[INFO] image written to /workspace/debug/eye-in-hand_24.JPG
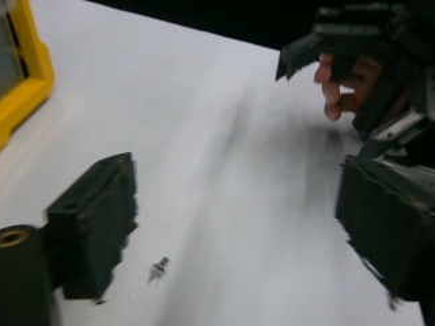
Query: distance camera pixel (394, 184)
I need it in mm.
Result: Estimated at 79 millimetres.
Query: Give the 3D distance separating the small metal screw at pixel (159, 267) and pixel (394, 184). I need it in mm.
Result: Looks like 156 millimetres.
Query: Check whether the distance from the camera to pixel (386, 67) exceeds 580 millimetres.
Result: No.
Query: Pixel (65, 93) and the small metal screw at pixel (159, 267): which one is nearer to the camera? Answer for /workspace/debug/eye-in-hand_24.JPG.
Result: The small metal screw at pixel (159, 267) sits closer.
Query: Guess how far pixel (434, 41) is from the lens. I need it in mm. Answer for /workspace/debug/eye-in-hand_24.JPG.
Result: Its depth is about 210 millimetres.
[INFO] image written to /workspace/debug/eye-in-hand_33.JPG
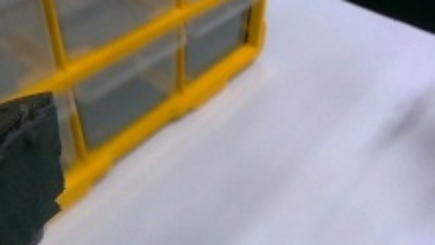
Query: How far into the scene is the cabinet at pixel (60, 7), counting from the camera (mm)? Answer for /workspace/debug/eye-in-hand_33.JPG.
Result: It's about 273 millimetres away.
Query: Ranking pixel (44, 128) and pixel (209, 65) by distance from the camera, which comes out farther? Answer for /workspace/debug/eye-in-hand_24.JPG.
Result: That's pixel (209, 65).
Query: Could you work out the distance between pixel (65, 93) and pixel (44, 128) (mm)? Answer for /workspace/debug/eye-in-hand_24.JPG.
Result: I'd say 54 millimetres.
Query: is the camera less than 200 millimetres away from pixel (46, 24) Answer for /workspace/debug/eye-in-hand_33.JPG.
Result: No.
